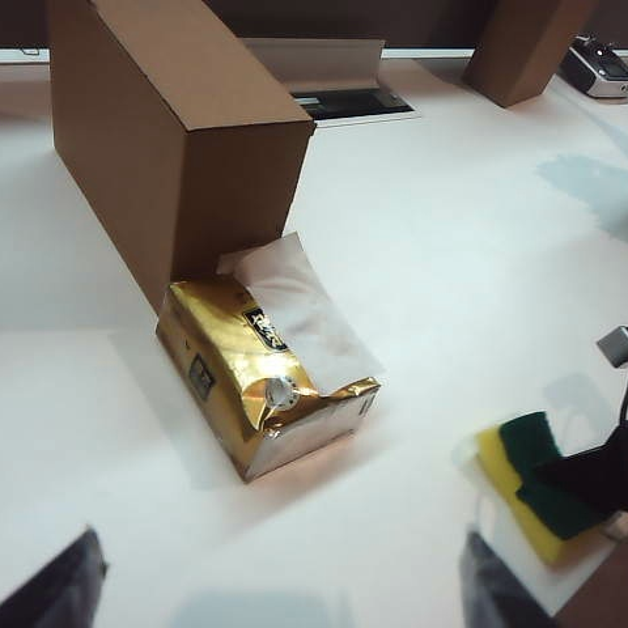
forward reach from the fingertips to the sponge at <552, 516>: 25.1 cm.
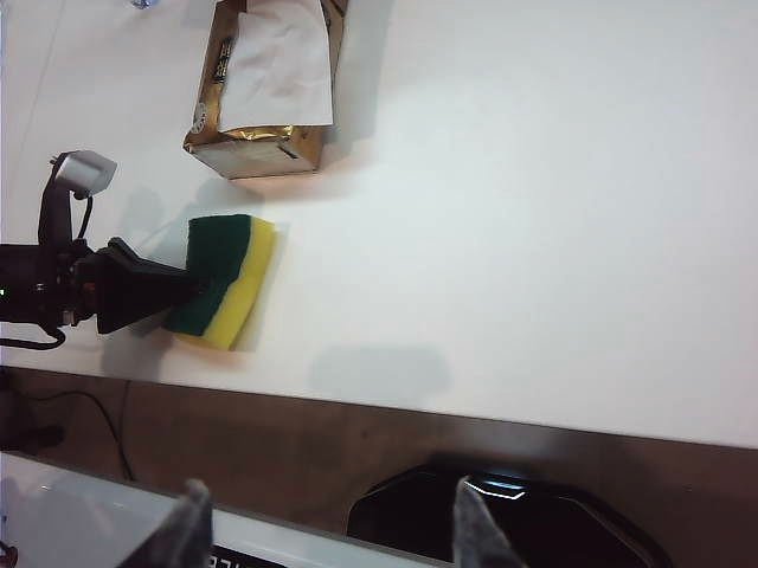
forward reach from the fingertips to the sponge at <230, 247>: 30.3 cm.
